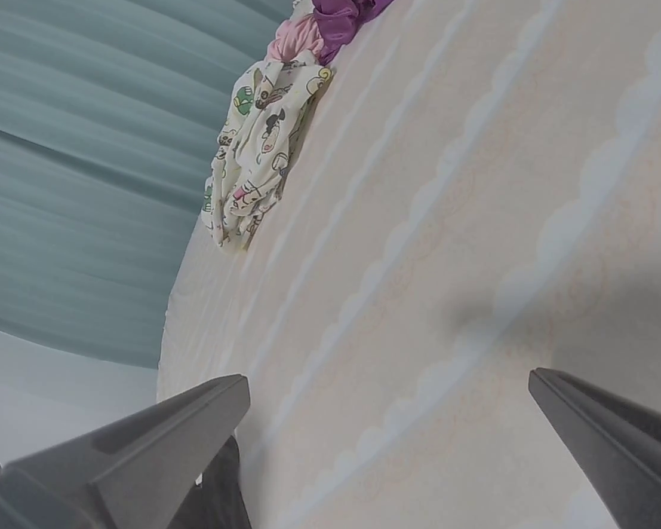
Operator: I'm trying to figure out if pixel (300, 322) or pixel (477, 438) is closer to the camera. Which?
Robot: Pixel (477, 438)
Operator: what's the real distance pixel (513, 381) to pixel (380, 92)
Robot: About 9.2 inches
Operator: Distance of pixel (513, 381) from the lens?
Robot: About 4.0 inches
Operator: Which is at less depth: pixel (464, 257) or pixel (380, 92)?
Robot: Pixel (464, 257)
Operator: Camera distance of pixel (540, 212)?
Robot: About 4.1 inches
Operator: What's the distance from my viewpoint to pixel (156, 311)?
Robot: About 85.2 inches
